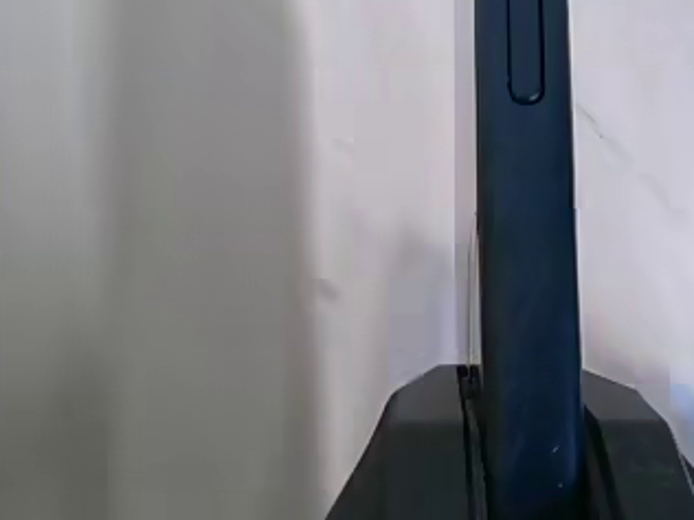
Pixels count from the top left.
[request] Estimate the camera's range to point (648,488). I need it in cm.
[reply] 6.6
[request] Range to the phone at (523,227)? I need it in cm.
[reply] 7.7
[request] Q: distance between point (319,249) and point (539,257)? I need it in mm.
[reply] 126
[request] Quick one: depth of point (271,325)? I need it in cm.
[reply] 17.9
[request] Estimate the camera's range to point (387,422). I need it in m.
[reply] 0.078
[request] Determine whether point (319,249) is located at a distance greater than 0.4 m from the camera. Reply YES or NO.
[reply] NO.
